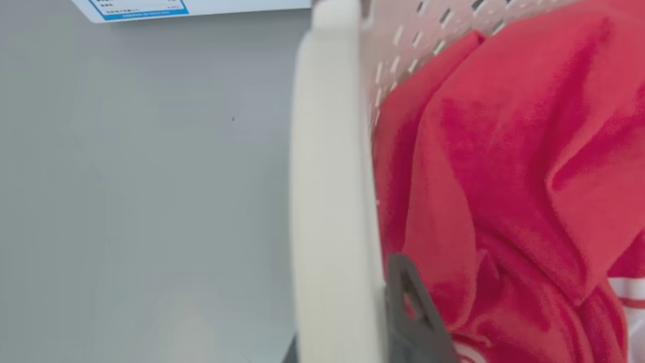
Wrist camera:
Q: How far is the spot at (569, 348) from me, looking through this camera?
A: 130 millimeters
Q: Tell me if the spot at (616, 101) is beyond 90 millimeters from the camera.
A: Yes
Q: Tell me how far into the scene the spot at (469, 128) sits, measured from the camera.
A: 141 millimeters
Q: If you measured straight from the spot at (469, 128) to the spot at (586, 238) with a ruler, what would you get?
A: 54 millimeters
